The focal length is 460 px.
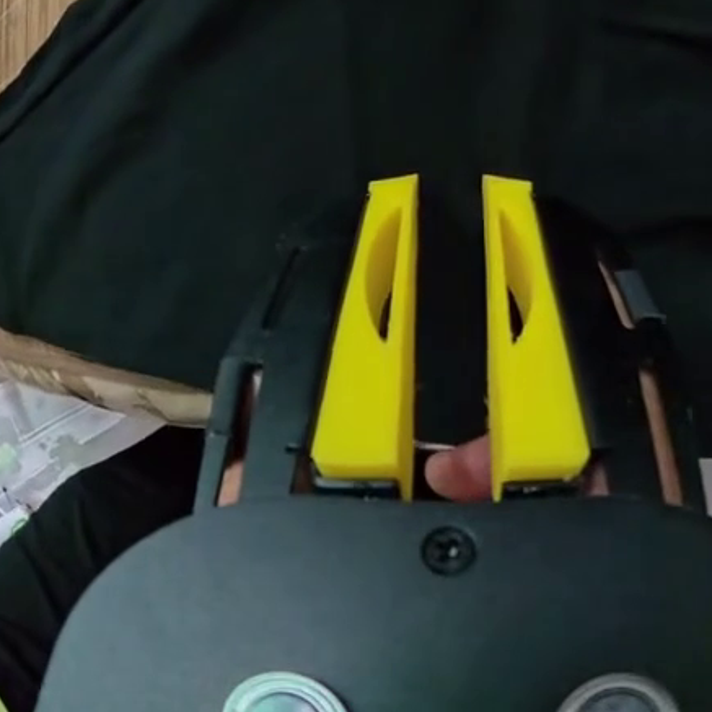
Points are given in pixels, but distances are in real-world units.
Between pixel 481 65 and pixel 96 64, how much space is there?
0.780 feet

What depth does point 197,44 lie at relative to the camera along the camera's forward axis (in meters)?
0.19

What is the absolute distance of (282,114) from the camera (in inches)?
7.17

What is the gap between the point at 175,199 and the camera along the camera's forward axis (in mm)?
226

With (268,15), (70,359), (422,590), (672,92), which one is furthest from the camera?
(70,359)

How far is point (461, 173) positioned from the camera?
0.16 metres

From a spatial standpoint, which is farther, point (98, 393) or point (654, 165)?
point (98, 393)

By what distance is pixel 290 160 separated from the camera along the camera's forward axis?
0.619 feet

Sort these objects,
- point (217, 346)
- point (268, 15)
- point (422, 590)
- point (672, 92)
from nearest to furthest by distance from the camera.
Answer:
point (422, 590) → point (672, 92) → point (268, 15) → point (217, 346)

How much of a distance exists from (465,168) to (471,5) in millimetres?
65

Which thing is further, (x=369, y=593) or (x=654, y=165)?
(x=654, y=165)

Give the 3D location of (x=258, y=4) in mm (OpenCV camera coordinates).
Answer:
(-54, -153, 166)

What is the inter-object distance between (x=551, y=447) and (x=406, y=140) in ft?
0.46

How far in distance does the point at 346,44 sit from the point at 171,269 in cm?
15.0

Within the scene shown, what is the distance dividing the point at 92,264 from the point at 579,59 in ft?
1.00

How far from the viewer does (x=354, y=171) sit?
178 millimetres

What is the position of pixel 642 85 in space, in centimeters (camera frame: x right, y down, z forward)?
(10.0, -9.1, 11.7)

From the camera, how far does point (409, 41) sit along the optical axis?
5.80 inches

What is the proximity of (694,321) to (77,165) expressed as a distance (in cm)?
35.2

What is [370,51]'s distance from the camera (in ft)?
0.51

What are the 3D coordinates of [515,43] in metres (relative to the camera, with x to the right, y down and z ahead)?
(0.056, -0.112, 0.131)

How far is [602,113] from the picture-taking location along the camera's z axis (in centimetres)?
12.9

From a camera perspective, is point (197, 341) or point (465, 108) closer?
point (465, 108)
